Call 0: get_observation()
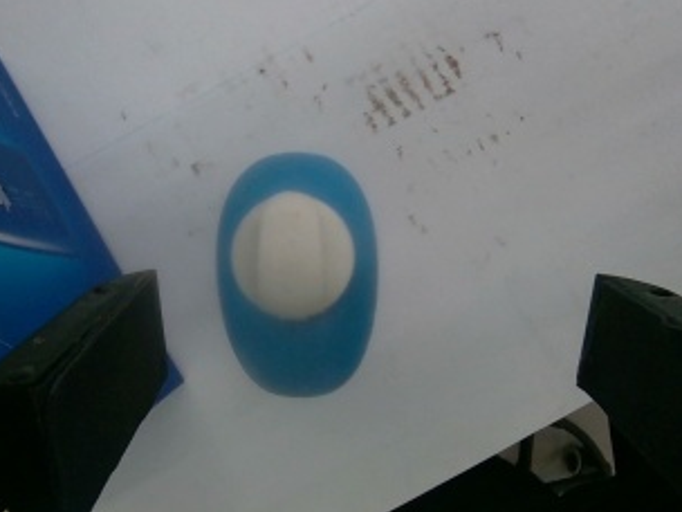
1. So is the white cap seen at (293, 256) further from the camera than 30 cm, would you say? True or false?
False
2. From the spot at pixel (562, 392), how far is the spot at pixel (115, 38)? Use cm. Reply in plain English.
The 3D distance between the spot at pixel (562, 392) and the spot at pixel (115, 38) comes to 37.3 cm.
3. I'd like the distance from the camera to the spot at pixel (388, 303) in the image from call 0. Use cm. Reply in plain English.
By my estimate, the spot at pixel (388, 303) in the image from call 0 is 32.0 cm from the camera.
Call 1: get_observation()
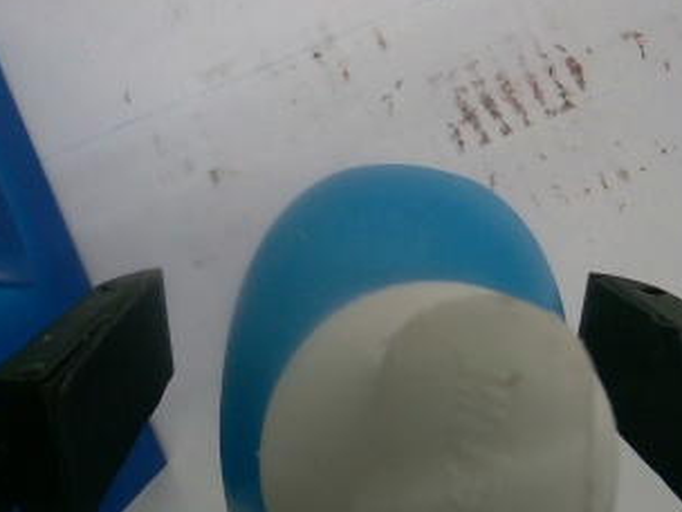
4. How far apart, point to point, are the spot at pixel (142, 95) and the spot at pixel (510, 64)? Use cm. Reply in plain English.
The spot at pixel (142, 95) and the spot at pixel (510, 64) are 17.9 cm apart.
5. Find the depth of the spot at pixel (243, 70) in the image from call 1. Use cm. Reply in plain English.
The estimated depth of the spot at pixel (243, 70) in the image from call 1 from the camera is 23.5 cm.
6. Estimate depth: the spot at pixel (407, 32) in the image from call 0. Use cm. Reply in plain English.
By my estimate, the spot at pixel (407, 32) in the image from call 0 is 32.0 cm from the camera.
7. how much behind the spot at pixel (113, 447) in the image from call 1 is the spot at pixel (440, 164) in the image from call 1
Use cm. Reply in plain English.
The depth of the spot at pixel (440, 164) in the image from call 1 minus the depth of the spot at pixel (113, 447) in the image from call 1 comes out to 15.8 cm.
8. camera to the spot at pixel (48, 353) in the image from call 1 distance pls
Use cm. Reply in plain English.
Looking through the camera, the spot at pixel (48, 353) in the image from call 1 is about 6.6 cm away.
